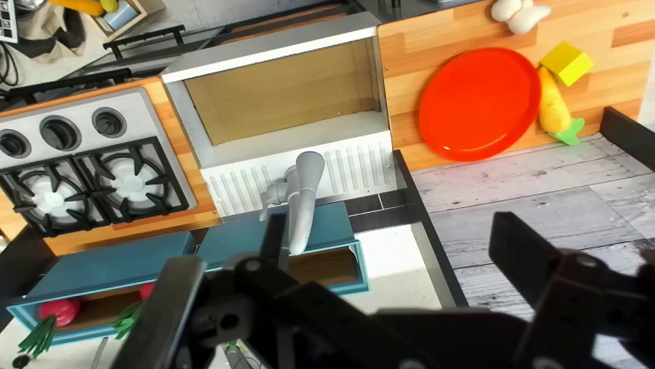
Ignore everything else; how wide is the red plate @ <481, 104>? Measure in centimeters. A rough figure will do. 18 cm.
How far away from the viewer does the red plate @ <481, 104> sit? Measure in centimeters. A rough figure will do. 59 cm.
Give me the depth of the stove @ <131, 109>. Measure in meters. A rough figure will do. 0.61 m.
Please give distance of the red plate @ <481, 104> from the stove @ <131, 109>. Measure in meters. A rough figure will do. 0.56 m.
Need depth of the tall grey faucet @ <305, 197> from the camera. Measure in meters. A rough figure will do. 0.60 m.
